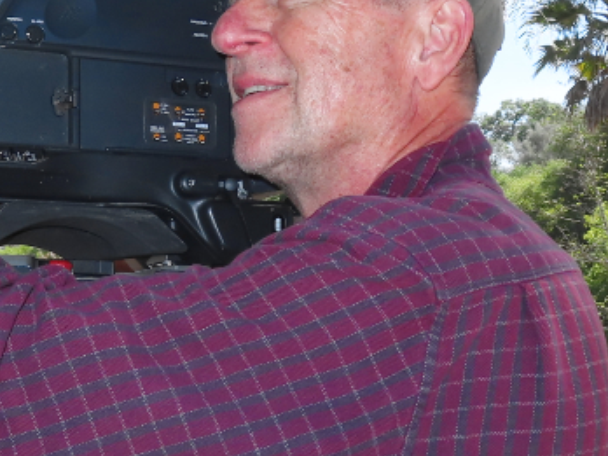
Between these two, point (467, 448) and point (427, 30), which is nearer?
point (467, 448)

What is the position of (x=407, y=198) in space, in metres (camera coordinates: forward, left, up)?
(1.27, -0.10, 0.03)

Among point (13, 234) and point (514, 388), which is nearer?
point (514, 388)

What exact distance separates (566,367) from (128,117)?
26.0 inches

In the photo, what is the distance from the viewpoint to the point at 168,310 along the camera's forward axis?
1.07 metres

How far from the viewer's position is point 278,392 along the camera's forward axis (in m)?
1.04

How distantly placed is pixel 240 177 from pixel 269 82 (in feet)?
0.77

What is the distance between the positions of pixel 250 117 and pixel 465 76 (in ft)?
0.85

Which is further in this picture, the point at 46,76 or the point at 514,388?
the point at 46,76

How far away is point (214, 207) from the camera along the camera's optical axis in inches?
64.1

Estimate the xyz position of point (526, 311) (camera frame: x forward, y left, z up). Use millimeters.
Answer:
(1144, -198, -76)

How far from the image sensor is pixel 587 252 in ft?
99.3

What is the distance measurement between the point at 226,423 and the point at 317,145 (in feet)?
1.50

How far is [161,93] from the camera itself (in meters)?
1.59

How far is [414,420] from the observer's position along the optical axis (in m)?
1.09

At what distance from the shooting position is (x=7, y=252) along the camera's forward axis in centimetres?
152

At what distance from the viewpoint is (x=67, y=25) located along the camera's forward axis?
5.01 ft

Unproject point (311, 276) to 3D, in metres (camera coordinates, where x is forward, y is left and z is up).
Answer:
(1.09, -0.01, -0.04)

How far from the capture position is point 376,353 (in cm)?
107

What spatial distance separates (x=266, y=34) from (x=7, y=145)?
0.34 metres

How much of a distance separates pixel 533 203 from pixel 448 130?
116 ft
